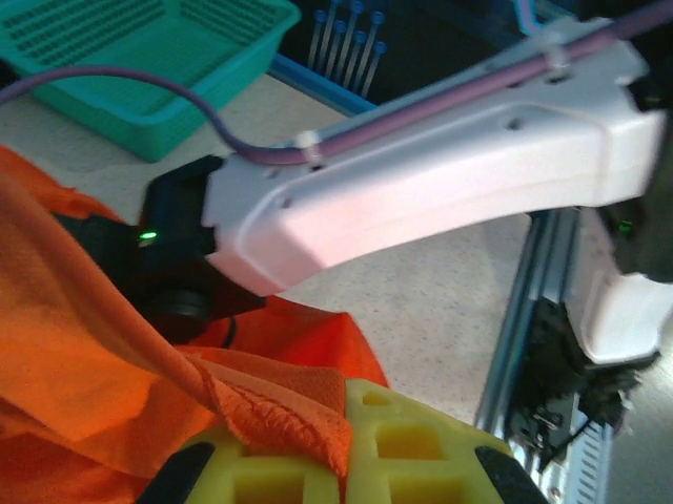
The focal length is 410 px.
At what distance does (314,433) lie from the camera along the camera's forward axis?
0.204 feet

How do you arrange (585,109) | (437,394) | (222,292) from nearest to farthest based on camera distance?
(585,109) < (222,292) < (437,394)

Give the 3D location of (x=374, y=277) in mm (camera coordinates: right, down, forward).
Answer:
(48, 33, 516)

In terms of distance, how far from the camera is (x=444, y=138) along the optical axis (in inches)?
6.20

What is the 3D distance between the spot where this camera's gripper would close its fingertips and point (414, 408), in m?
0.024

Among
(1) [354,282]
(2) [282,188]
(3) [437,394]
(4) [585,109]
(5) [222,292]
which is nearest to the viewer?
(4) [585,109]

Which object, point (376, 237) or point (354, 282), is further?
point (354, 282)

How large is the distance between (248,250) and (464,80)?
118 millimetres

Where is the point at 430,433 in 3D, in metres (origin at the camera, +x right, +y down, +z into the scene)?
(0.016, 0.030, 0.068)

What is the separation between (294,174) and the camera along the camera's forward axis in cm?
18.2

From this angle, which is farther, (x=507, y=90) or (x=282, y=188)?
(x=282, y=188)

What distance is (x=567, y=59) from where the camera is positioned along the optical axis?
0.494 ft

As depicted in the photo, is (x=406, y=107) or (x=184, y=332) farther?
(x=184, y=332)

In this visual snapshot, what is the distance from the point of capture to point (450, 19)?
56.4cm

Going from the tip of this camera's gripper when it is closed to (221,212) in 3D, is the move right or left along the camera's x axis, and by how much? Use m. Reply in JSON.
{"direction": "left", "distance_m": 0.055}

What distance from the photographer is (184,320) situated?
199 millimetres

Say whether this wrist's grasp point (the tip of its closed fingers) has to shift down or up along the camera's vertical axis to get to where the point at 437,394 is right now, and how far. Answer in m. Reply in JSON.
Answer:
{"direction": "down", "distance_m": 0.124}

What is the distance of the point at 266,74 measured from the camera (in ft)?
2.241

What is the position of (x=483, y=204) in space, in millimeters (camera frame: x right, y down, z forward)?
(60, -19, 168)

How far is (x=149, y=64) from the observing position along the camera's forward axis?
2.026 ft

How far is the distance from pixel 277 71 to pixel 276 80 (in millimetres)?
26

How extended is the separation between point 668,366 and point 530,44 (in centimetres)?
58.4

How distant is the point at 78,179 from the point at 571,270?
67.9 cm

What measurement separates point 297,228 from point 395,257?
37.4 cm

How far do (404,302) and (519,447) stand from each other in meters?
0.200

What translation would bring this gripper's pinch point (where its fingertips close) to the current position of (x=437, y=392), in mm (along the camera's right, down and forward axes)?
(112, 122, 361)

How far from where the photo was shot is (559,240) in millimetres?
627
